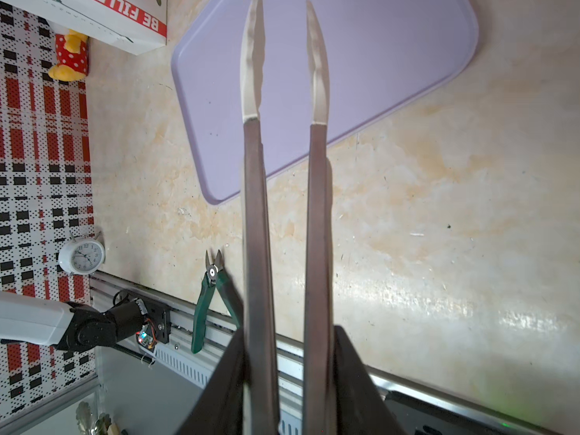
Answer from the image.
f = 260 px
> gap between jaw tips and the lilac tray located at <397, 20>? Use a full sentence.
From the fingertips, the distance to the lilac tray located at <397, 20> comes to 28.1 cm.
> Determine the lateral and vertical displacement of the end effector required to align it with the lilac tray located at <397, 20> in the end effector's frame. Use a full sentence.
The sideways and vertical offset from the gripper's axis to the lilac tray located at <397, 20> is 11.1 cm to the right and 11.6 cm up.
